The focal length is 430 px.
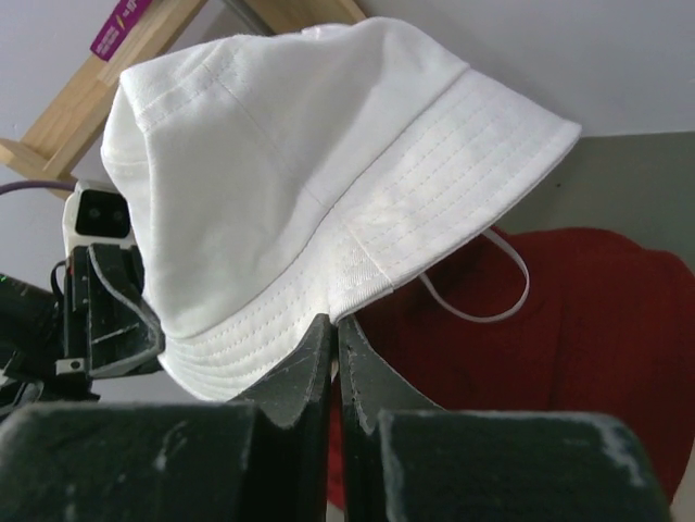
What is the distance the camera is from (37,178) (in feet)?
1.367

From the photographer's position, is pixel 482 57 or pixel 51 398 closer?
pixel 51 398

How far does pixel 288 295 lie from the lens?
15.7cm

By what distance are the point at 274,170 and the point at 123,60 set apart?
0.421m

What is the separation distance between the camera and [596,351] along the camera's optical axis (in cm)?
17.4

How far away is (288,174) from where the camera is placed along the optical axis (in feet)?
0.511

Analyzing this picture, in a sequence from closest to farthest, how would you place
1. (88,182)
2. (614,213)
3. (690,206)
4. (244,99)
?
(244,99) < (88,182) < (690,206) < (614,213)

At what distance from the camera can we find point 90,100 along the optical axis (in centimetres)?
50.9

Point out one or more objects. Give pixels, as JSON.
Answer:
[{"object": "white chin string", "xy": [481, 319]}]

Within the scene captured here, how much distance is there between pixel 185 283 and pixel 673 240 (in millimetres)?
423

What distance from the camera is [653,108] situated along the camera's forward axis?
1.440 feet

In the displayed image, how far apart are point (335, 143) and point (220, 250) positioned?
60mm

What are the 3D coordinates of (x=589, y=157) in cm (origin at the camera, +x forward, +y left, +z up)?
(50.7, -29.1, 12.9)

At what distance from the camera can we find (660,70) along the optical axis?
1.310ft

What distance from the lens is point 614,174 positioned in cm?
46.9

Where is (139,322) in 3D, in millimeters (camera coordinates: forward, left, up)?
(280, 138, -38)

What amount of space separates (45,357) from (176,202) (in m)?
0.301

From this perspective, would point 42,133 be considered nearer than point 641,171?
No
